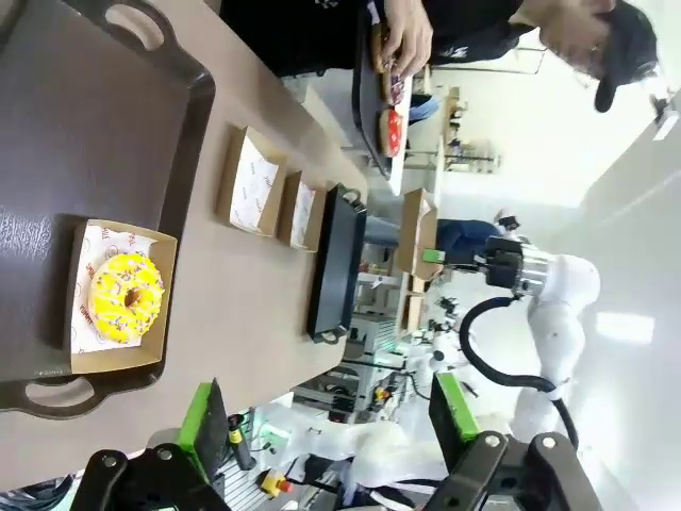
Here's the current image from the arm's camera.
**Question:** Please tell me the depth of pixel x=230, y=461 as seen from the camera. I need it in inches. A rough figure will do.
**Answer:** About 35in from the camera.

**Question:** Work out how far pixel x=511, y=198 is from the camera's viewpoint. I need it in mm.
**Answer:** About 4486mm.

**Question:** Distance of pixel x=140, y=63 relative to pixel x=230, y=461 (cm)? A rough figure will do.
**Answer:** Just about 92cm.

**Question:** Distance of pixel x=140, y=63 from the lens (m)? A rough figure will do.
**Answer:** Roughly 0.35m.

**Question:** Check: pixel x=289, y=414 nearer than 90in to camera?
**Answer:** yes

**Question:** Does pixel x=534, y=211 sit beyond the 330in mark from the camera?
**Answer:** no

